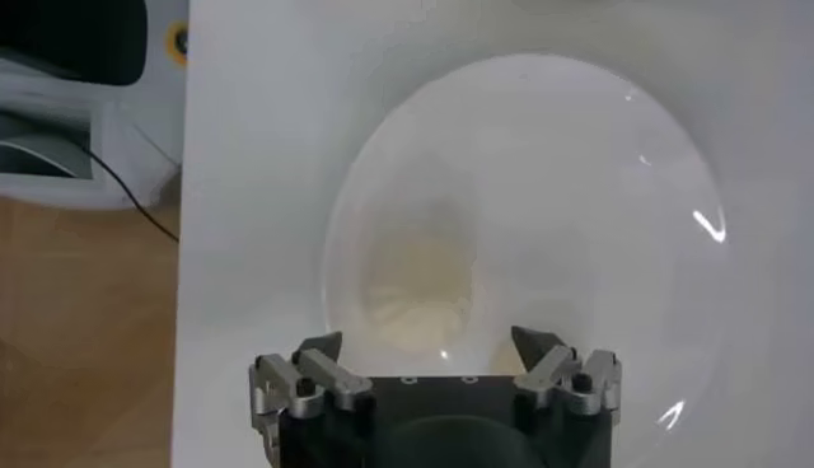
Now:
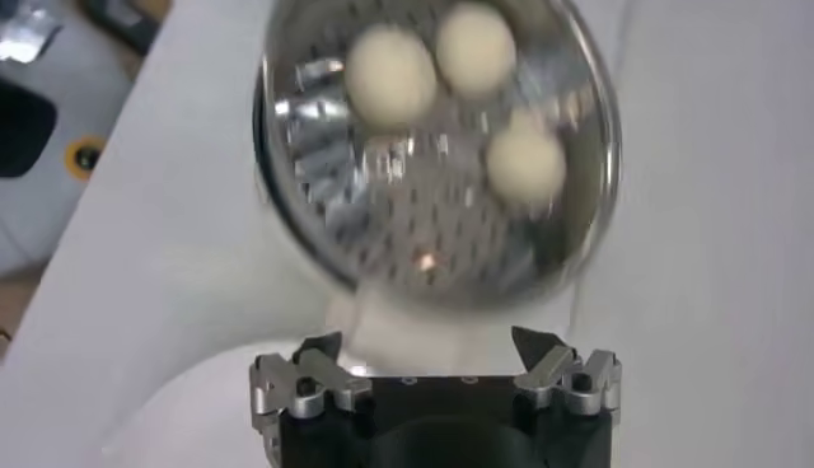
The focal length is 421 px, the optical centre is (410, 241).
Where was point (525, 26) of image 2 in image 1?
out of view
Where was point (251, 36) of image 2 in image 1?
out of view
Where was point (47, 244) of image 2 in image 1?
[184, 149]
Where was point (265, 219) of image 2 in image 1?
out of view
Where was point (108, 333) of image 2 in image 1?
[284, 102]
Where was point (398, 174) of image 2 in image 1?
out of view
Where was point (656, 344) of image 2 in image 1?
out of view
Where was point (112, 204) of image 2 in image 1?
out of view
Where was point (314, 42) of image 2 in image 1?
out of view
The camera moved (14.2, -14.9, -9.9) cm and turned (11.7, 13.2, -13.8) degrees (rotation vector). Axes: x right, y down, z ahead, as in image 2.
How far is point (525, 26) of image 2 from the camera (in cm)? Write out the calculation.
In image 1: out of view, so can't triangulate
Depth by eye: about 38.1 cm
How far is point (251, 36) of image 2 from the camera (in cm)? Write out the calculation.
In image 1: out of view, so can't triangulate
Depth by eye: about 45.9 cm
